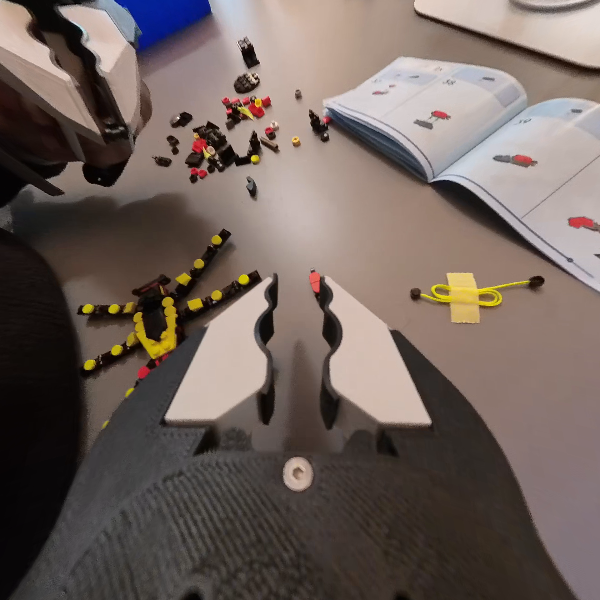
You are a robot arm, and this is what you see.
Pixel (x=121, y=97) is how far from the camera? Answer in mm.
121
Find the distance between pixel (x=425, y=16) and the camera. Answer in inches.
10.8
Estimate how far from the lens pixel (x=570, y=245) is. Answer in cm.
15.5
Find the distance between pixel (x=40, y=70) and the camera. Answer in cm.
11.2
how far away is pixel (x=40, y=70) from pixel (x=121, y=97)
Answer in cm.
3.1
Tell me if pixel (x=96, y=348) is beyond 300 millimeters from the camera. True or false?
false
